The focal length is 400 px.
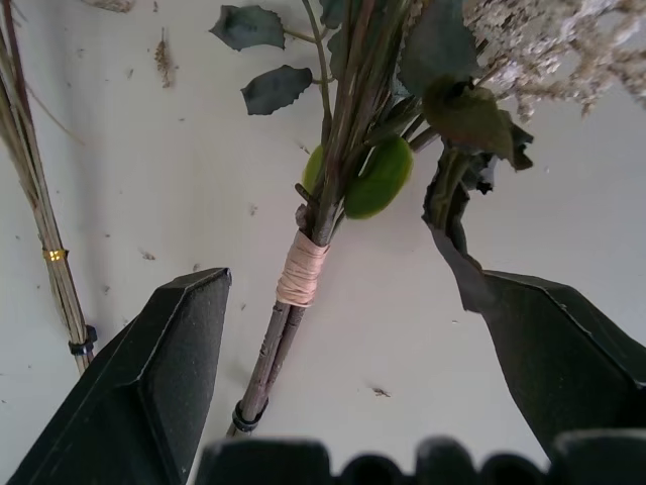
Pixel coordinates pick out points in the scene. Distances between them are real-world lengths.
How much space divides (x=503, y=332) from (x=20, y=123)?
0.608ft

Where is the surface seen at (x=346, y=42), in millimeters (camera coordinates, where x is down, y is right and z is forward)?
(-53, 8, 106)

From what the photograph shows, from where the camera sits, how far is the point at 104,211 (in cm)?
18.1

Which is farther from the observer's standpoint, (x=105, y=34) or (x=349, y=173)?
(x=105, y=34)

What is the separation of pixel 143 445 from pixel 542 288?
7.7 cm

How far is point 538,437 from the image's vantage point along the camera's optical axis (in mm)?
78

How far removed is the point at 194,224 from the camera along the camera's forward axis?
0.171 meters

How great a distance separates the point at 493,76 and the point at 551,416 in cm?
7.3

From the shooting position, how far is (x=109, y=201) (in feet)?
0.588

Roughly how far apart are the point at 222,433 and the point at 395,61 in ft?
0.586

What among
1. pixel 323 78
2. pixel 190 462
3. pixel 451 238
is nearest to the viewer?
pixel 190 462

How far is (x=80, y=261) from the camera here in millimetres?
190

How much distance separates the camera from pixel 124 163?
17.4 cm

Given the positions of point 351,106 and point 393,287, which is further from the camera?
point 393,287

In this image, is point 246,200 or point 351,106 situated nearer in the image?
point 351,106

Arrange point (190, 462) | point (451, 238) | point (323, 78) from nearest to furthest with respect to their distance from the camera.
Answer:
point (190, 462) → point (451, 238) → point (323, 78)

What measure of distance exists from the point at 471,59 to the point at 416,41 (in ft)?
0.046

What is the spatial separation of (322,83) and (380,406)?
0.131 m

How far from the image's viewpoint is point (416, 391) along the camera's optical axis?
0.160 meters

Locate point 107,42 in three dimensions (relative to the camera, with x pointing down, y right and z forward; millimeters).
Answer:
(-84, -88, 165)

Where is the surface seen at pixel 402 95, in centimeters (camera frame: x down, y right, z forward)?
(-4.0, 2.3, 10.8)

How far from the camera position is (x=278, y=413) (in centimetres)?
18.2

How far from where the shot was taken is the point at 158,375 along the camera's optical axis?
0.208ft
